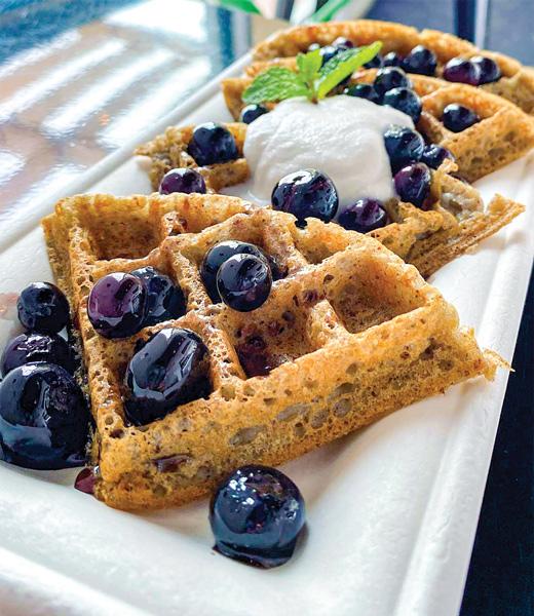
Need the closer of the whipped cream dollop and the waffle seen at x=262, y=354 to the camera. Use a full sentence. In the comparison between the whipped cream dollop and the waffle seen at x=262, y=354, the closer to the camera is the waffle.
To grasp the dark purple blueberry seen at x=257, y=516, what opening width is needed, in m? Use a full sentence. Side to side, the width of the dark purple blueberry seen at x=257, y=516 is about 0.017 m.
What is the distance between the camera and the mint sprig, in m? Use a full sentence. From the lens, the mint sprig is about 0.285 m away.
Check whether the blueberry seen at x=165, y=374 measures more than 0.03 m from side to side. no
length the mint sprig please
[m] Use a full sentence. The span of the mint sprig along its longest direction is 0.038 m.
